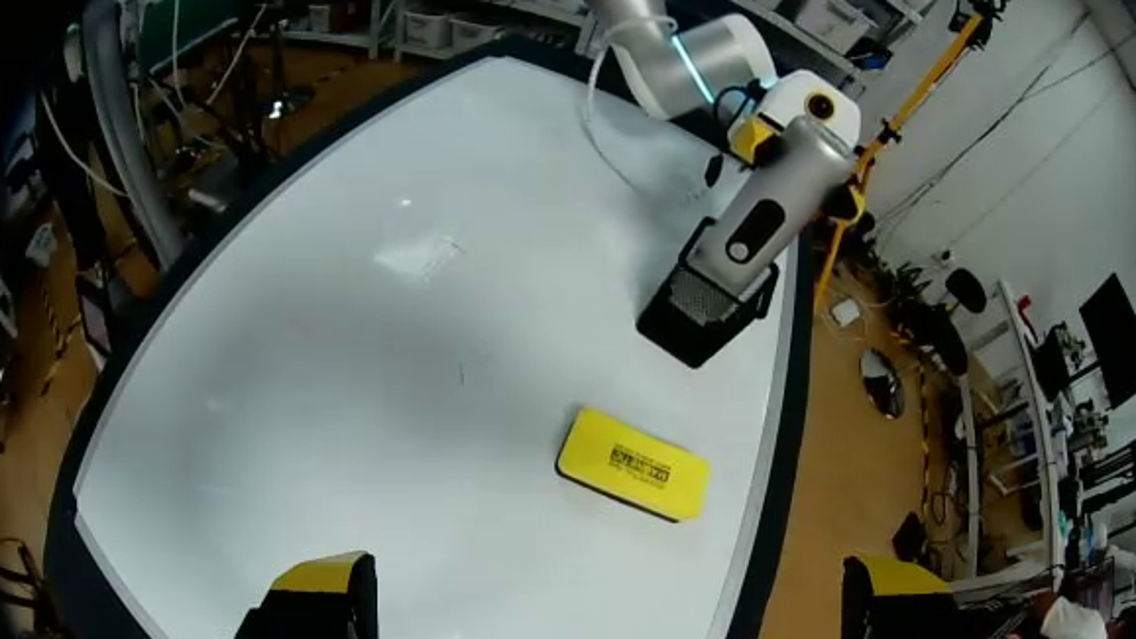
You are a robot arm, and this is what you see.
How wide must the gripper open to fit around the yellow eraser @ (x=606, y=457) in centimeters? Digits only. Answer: 5.0
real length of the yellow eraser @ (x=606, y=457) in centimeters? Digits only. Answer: 10.9
